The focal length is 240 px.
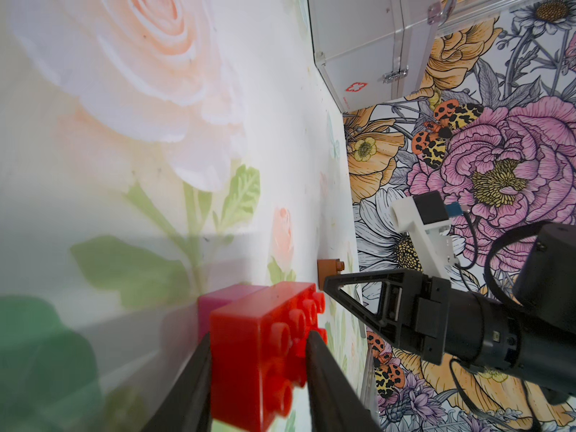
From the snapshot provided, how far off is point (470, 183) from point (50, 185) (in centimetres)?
72.6

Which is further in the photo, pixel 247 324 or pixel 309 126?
pixel 309 126

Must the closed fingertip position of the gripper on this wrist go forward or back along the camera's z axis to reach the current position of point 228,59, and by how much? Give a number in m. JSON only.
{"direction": "forward", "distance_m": 0.047}

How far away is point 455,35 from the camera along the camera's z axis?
0.611 meters

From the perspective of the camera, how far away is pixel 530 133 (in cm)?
56.5

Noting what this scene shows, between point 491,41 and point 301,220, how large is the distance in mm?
673

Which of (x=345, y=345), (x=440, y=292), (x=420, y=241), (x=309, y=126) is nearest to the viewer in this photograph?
(x=440, y=292)

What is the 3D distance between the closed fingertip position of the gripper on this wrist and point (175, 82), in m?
0.111

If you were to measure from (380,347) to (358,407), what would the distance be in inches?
27.47

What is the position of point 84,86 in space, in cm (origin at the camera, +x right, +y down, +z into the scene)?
(-6.1, -3.6, 6.5)

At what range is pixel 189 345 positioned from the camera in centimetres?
9.6

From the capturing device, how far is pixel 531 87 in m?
0.564

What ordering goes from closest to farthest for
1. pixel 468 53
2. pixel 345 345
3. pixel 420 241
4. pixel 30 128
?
1. pixel 30 128
2. pixel 420 241
3. pixel 345 345
4. pixel 468 53

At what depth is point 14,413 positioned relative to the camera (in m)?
0.048

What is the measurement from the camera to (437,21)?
1.095 ft

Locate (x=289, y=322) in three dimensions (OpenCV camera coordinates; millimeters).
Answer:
(0, 37, 93)

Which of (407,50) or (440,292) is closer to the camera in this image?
(440,292)

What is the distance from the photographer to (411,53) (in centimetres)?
39.3

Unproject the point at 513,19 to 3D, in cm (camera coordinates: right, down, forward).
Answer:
(48.9, -40.3, 57.4)

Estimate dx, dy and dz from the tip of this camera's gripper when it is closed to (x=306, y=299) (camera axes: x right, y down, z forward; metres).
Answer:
(0.018, -0.012, 0.019)

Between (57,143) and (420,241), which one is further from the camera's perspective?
(420,241)

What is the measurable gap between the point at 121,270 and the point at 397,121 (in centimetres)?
71.3

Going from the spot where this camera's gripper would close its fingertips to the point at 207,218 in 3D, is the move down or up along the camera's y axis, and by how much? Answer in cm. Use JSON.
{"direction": "up", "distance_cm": 4.7}

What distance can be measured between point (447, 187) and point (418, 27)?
1.266 feet

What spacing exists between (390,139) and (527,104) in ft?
0.859

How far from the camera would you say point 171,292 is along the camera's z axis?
0.090m

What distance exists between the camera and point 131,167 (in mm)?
78
